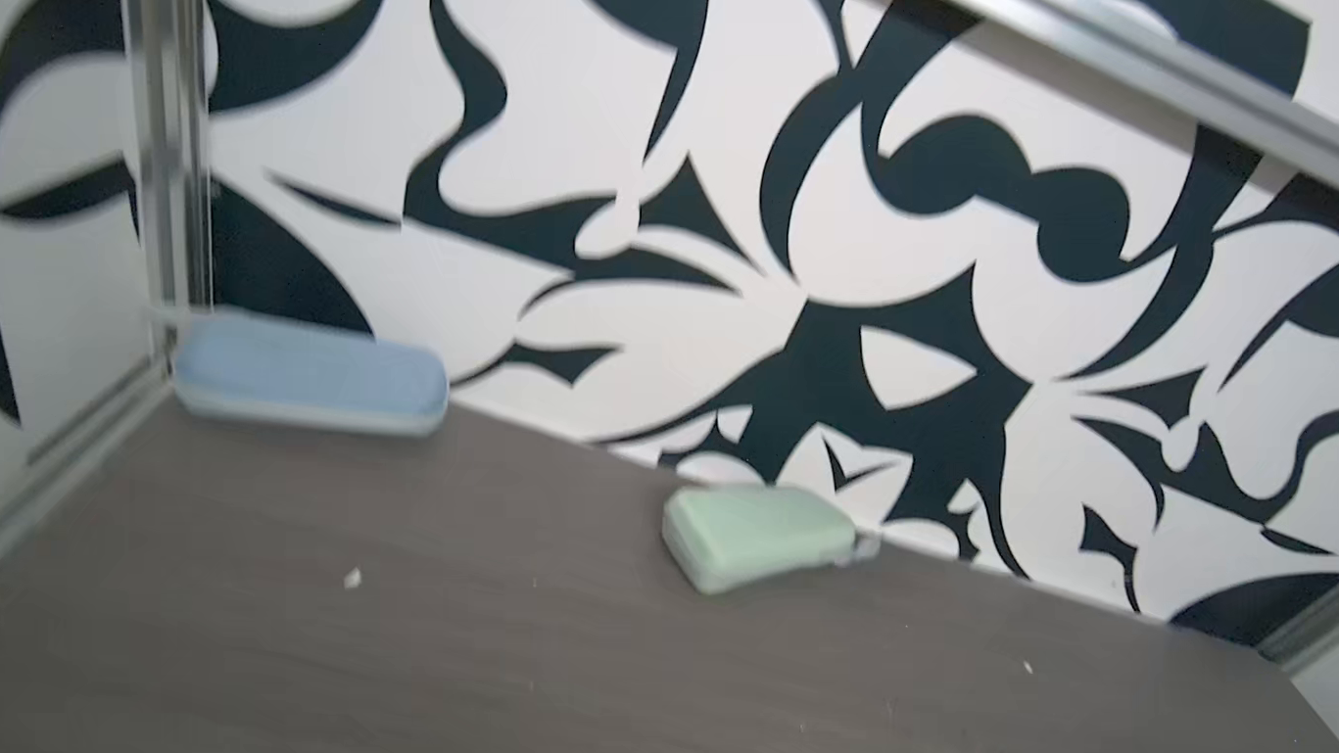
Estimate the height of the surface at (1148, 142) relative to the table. 14.7 in
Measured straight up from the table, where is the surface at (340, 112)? 7.3 in
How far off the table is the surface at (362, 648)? 0.0 in
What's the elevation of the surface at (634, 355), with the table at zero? 3.2 in
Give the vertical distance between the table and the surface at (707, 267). 6.9 in
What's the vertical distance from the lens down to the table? 13.7 in
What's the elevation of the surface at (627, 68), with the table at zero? 11.2 in
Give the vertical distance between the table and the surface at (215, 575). 0.0 in
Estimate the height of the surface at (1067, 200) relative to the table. 12.6 in
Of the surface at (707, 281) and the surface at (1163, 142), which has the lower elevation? the surface at (707, 281)
